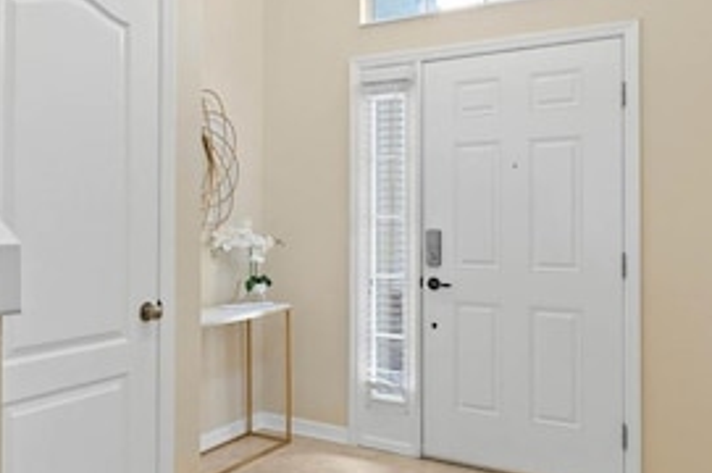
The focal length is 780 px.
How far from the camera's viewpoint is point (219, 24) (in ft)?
13.3

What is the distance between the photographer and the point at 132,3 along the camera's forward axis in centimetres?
249

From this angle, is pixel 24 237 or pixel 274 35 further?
pixel 274 35

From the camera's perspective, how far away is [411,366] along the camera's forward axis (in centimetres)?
412

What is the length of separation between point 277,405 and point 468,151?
179 centimetres

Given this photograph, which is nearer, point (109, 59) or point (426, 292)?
point (109, 59)

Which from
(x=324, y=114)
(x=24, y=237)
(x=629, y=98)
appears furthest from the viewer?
(x=324, y=114)

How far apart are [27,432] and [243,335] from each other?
2.21m

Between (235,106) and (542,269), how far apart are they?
1.79 metres

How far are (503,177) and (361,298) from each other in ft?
3.22

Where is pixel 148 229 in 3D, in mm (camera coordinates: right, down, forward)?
(-711, -23, 2564)

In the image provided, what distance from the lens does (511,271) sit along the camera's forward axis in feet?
12.7

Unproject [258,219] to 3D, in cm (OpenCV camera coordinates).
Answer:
(-58, -10, 444)

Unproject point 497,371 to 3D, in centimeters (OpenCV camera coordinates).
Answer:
(64, 64, 391)

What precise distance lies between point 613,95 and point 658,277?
810 mm

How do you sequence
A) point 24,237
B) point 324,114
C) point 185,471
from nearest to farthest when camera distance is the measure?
point 24,237 < point 185,471 < point 324,114

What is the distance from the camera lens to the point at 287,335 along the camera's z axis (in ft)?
14.3

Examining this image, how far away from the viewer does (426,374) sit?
160 inches

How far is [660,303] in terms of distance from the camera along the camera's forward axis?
361cm

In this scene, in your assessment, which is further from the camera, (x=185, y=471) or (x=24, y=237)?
(x=185, y=471)

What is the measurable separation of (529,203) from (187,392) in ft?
6.19

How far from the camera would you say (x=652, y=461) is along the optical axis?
3.63m

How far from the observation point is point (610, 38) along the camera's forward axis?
11.9ft
